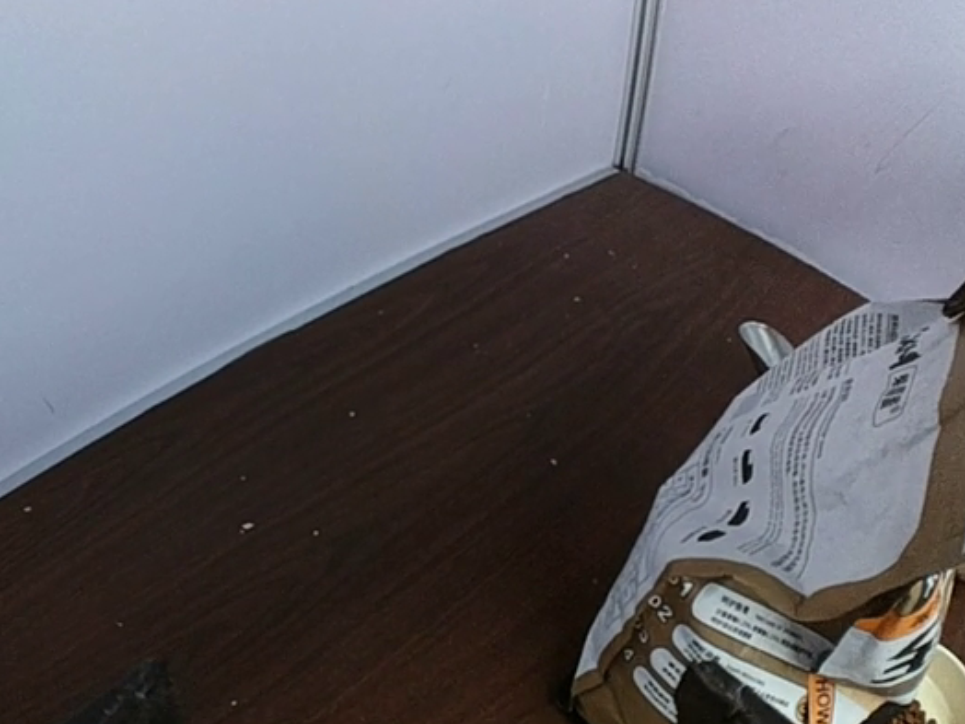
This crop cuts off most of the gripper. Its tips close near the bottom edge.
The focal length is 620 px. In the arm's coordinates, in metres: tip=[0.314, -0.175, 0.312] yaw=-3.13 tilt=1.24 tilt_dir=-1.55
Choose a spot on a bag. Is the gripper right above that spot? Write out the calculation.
Bag: pixel (851, 513)
Spot straight below the gripper: below the image
Gap right in the image ≈ 0.150 m
Gap up in the image ≈ 0.072 m
Image right, in the arm's axes = (cos(yaw), sin(yaw)) = (cos(-3.13), sin(-3.13)) = (-1.000, -0.012)
Image up, in the arm's axes = (-sin(yaw), cos(yaw)) = (0.012, -1.000)
Move = gap right × image right + gap up × image up = 0.150 × (-1.000, -0.012) + 0.072 × (0.012, -1.000) = (-0.149, -0.074) m
New position = tip + move = (0.314, -0.175) + (-0.149, -0.074) = (0.165, -0.249) m
Length of the move = √((-0.149)² + (-0.074)²) = 0.166 m
Lined up (within 0.02 m)? 0.166 ≥ 0.02, so no
